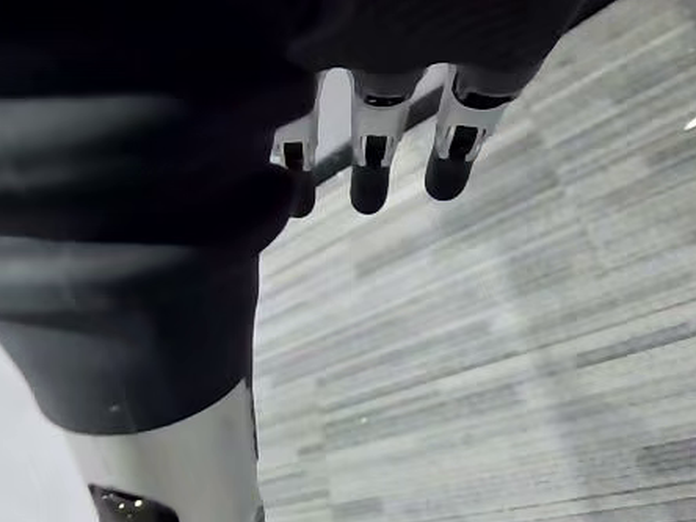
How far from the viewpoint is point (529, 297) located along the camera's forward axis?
657 mm

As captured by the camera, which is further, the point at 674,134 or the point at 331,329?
the point at 331,329

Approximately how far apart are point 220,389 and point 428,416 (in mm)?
671

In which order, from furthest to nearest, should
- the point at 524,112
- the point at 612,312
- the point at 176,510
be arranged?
the point at 524,112, the point at 612,312, the point at 176,510

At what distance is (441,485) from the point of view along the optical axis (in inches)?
25.26

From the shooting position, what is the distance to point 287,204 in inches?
2.48

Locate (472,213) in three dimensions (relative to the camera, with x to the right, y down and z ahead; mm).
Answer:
(190, -71, 749)

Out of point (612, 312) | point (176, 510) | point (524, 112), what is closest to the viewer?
point (176, 510)

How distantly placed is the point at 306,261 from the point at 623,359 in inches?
21.63

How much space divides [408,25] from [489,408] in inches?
25.26

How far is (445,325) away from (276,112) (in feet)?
2.247

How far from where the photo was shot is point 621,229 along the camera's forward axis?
0.621 meters

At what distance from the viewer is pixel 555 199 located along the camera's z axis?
2.237ft

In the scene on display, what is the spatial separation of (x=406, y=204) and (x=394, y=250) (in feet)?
0.270

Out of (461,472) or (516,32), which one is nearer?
(516,32)

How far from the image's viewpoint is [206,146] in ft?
0.159

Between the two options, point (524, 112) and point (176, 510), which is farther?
point (524, 112)

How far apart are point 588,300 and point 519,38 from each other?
2.008 feet

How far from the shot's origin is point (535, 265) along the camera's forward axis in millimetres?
667

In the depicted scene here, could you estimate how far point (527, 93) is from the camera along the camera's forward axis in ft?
2.501

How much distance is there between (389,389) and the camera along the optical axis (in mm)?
735

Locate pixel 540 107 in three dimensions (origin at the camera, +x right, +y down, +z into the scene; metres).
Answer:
(0.283, -0.226, 0.744)

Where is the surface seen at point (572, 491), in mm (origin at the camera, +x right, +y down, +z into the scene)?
(261, 268, 554)
